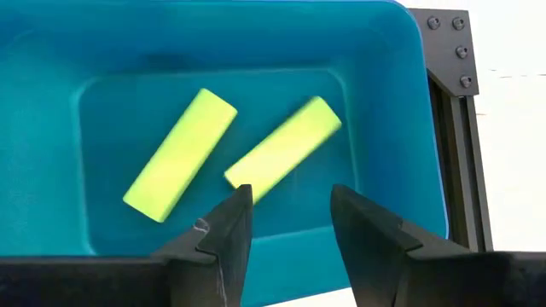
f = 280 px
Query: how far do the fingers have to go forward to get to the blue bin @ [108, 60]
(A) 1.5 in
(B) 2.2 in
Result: (B) 2.2 in
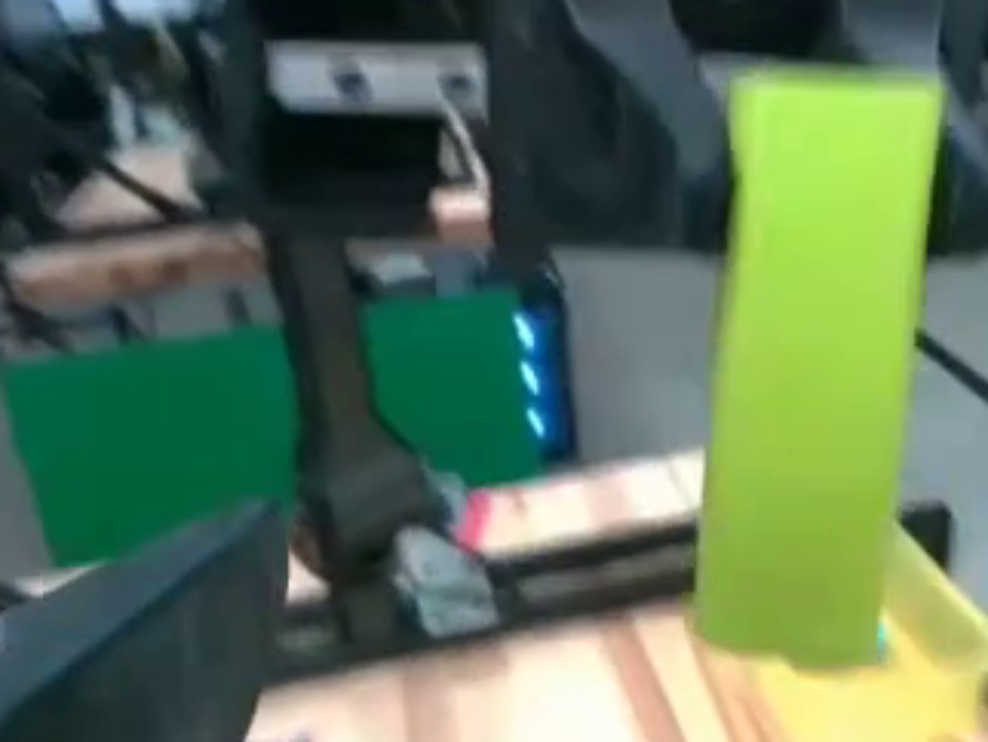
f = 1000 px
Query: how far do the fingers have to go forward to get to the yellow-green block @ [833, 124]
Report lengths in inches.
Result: 0.9 in
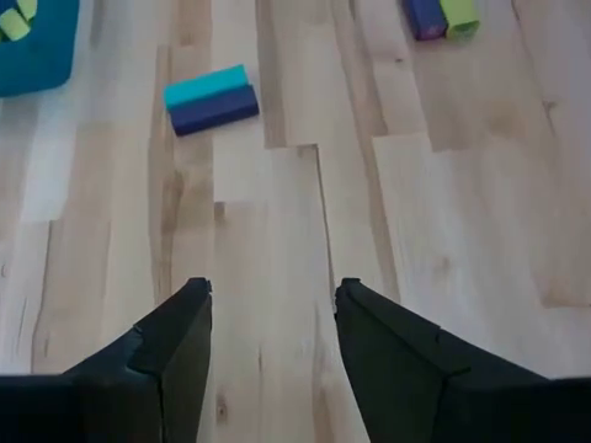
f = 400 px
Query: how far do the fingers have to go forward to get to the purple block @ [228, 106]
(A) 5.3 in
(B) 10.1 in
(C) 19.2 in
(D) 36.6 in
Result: (B) 10.1 in
